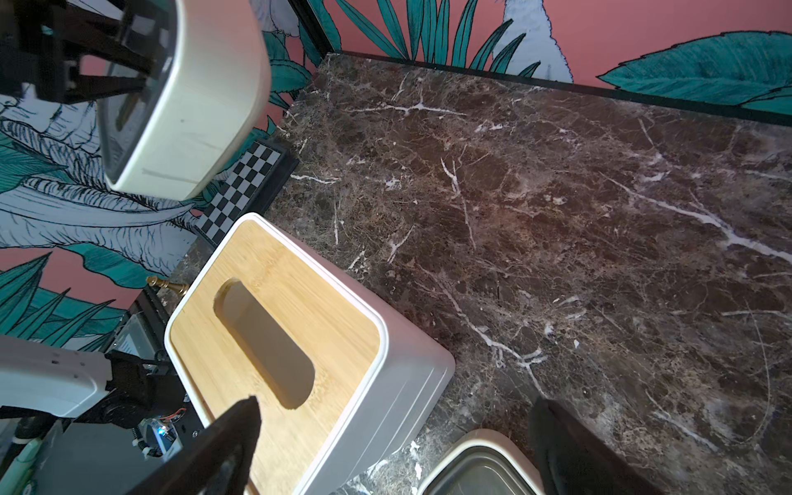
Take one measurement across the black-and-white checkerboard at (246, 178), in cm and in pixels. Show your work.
Actual size ~ 22.7 cm
Edge pixels: (207, 238), (268, 146)
Size in the image = sqrt((268 - 207)**2 + (238 - 146)**2) = 110 px
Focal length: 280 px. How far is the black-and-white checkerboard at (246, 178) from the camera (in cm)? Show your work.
Depth = focal length * actual size / size in the image = 280 * 22.7 / 110 = 57.8 cm
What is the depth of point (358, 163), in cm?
54.9
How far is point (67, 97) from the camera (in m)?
0.196
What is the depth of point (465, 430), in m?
0.333
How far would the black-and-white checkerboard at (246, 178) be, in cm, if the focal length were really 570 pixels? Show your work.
Depth = focal length * actual size / size in the image = 570 * 22.7 / 110 = 117.6 cm
